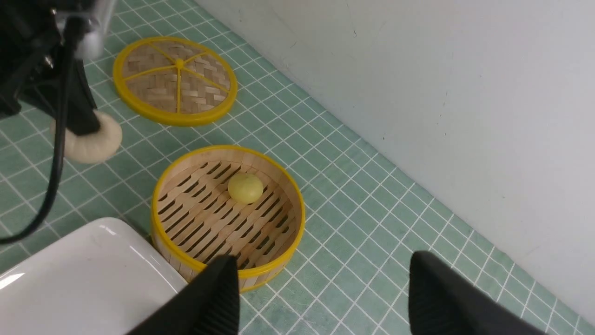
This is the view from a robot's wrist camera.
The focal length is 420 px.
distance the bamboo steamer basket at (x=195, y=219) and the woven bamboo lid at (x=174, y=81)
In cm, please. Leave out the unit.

30.1

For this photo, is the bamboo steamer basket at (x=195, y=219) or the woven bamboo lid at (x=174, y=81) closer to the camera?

bamboo steamer basket

